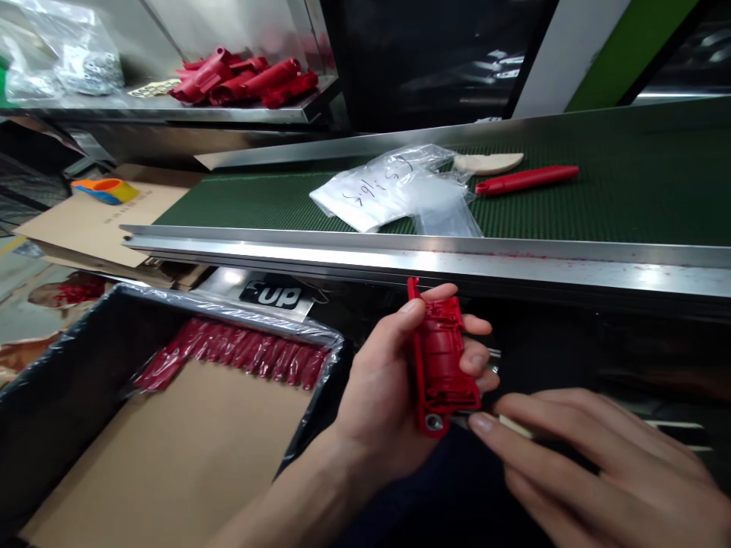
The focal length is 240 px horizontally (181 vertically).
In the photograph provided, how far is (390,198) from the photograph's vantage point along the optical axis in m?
0.381

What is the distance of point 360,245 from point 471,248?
149mm

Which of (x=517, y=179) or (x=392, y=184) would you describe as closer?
(x=517, y=179)

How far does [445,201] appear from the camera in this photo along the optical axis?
0.353m

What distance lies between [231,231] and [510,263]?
1.505 ft

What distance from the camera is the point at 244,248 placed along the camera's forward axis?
41.7cm

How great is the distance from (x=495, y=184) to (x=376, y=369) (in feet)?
1.132

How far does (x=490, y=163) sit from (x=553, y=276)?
0.256m

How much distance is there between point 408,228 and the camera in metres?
0.342

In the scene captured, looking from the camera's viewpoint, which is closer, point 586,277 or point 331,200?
point 586,277

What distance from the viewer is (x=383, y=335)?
14.3 centimetres

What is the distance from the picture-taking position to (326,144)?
53.9 centimetres

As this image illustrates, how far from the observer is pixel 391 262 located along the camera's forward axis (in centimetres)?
32.1

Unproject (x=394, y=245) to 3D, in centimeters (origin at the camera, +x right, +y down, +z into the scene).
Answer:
(4.0, -5.0, 32.5)

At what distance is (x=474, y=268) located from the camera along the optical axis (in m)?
0.278

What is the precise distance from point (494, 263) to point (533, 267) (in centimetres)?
4.0

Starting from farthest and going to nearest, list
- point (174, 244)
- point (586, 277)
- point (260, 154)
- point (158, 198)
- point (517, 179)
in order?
1. point (158, 198)
2. point (260, 154)
3. point (174, 244)
4. point (517, 179)
5. point (586, 277)

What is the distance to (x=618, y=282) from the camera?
0.223 meters

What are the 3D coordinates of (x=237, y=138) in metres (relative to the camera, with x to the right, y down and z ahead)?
(-0.361, -0.507, 0.713)

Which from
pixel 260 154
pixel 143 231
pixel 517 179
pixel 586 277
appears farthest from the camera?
pixel 260 154

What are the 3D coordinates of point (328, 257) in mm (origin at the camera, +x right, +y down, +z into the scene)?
(-53, -31, 354)

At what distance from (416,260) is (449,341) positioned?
16.6 cm
